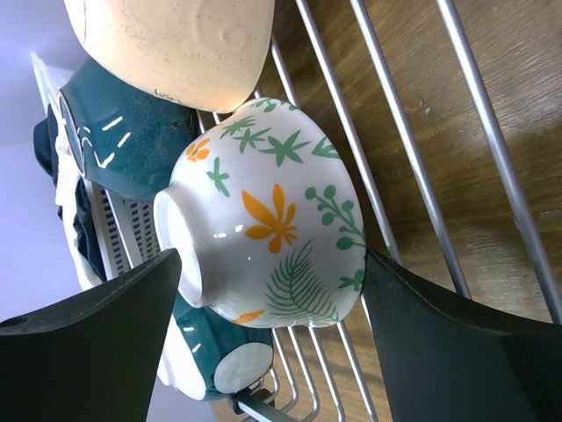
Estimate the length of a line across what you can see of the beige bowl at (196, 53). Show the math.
Physical size ≈ 7.8 cm
Opposite edges: (91, 56), (265, 56)
Apparent size = 265 - 91 = 174 px
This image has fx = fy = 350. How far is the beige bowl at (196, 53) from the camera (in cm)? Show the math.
Depth = focal length · physical size / apparent size = 350 · 7.8 / 174 = 15.7 cm
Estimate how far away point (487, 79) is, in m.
0.125
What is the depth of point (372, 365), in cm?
22.1
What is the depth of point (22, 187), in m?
0.613
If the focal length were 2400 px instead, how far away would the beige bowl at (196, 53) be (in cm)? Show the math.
Depth = focal length · physical size / apparent size = 2400 · 7.8 / 174 = 107.6 cm
